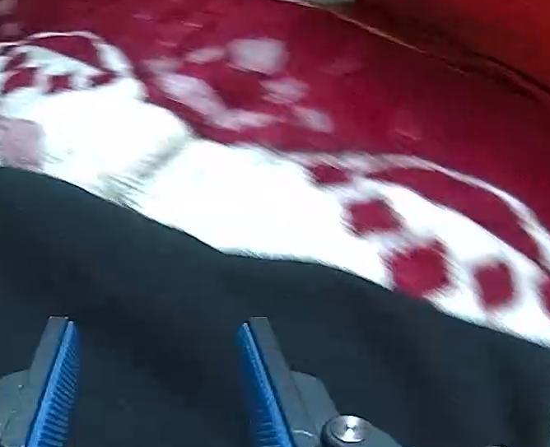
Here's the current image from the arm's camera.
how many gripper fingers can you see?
Two gripper fingers are visible.
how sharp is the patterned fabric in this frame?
blurry, soft edges
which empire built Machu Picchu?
The Inca Empire built Machu Picchu in the 15th century.
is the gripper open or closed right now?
open
how far away is the spot near (351,346) from the camera in this shot
The depth is 155 millimetres.
how far away is the spot near (351,346) from the spot at (122,288)
roughly 77 millimetres
